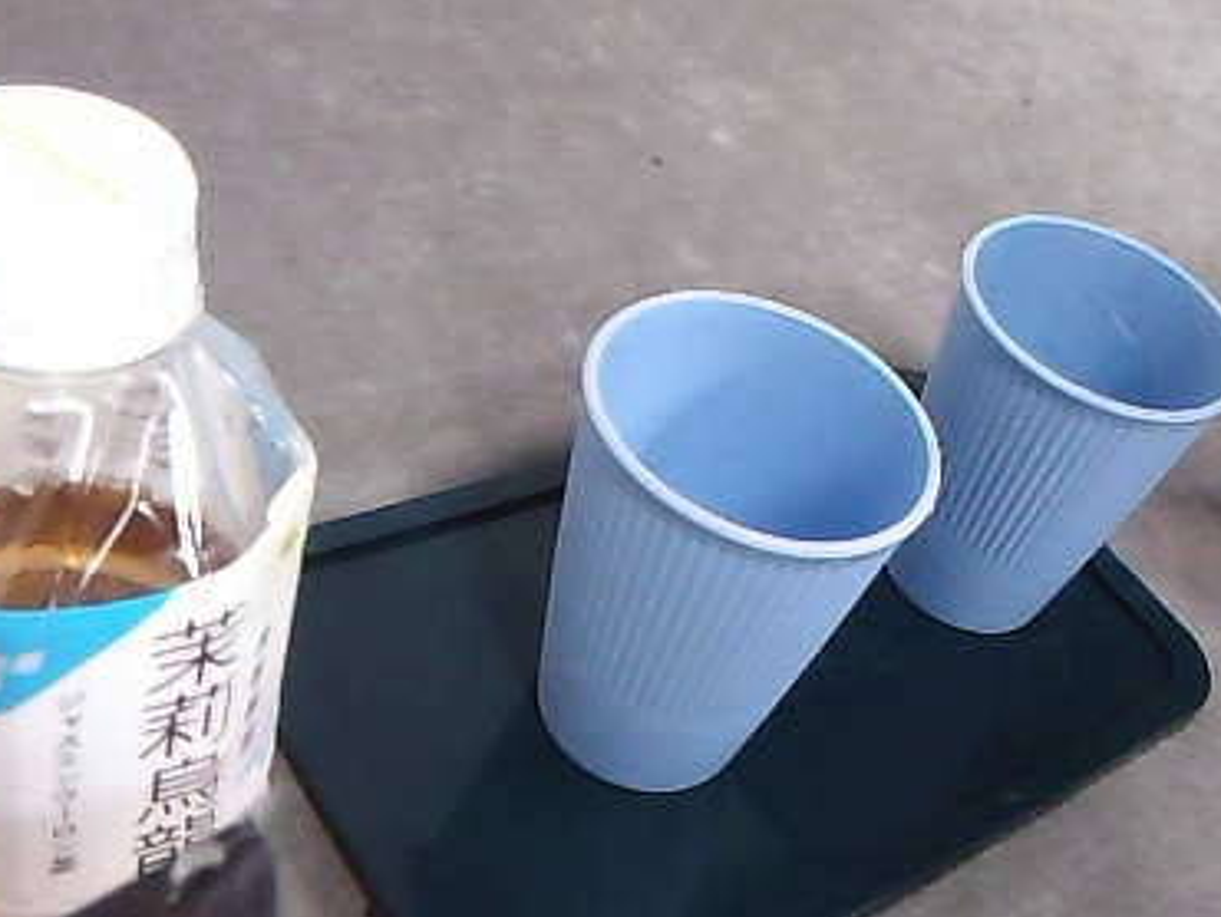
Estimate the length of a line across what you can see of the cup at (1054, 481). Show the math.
True size: about 12.2 cm
Opposite edges: (1011, 629), (1127, 240)
Apparent size = sqrt((1127 - 1011)^2 + (629 - 240)^2) = 406 px
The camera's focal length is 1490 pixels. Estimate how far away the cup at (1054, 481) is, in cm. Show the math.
Depth = focal length * true size / apparent size = 1490 * 12.2 / 406 = 44.8 cm
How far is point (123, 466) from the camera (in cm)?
17.5
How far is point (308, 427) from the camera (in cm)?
43.5
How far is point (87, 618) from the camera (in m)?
0.17
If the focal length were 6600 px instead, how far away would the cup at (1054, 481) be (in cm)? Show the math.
Depth = focal length * true size / apparent size = 6600 * 12.2 / 406 = 198.3 cm
